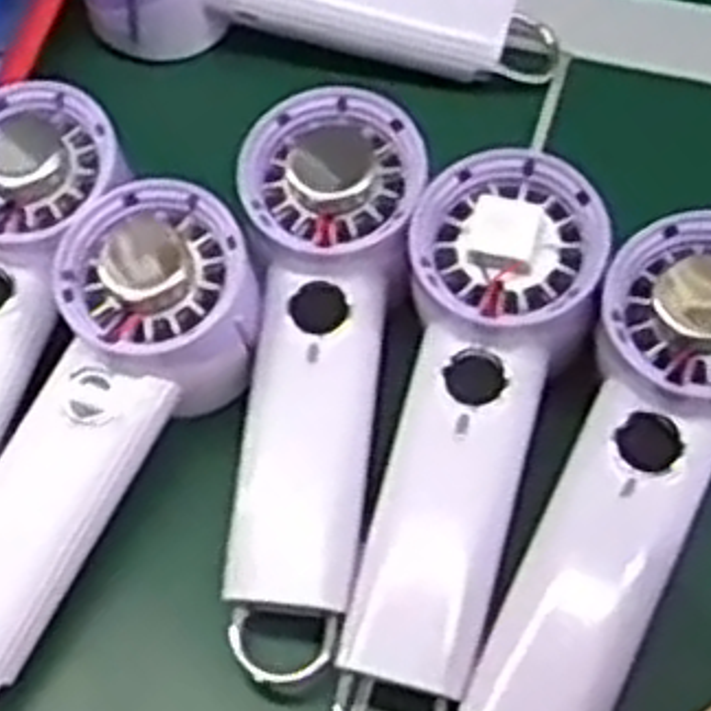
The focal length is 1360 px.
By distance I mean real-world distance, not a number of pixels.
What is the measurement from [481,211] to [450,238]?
14 mm

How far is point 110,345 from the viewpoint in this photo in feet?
1.442

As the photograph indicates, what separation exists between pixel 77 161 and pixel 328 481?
0.143 metres

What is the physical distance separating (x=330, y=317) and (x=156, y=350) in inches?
2.30

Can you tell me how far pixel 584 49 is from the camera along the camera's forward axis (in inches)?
22.13

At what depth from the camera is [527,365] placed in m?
0.447

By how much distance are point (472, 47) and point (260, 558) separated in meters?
0.227

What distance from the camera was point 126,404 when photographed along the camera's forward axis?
18.01 inches

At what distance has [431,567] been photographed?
42.9 centimetres

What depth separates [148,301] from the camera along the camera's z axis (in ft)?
1.448

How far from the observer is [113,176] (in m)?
0.469

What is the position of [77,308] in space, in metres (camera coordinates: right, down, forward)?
(-0.091, -0.016, 0.445)

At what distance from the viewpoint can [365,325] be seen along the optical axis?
17.96 inches

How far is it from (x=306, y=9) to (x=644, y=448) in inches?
8.99

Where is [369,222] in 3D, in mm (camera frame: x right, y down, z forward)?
(5, -45, 459)

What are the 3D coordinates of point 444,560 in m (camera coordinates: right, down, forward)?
(0.028, 0.065, 0.429)

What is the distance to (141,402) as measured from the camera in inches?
18.01

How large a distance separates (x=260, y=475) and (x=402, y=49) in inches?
7.69
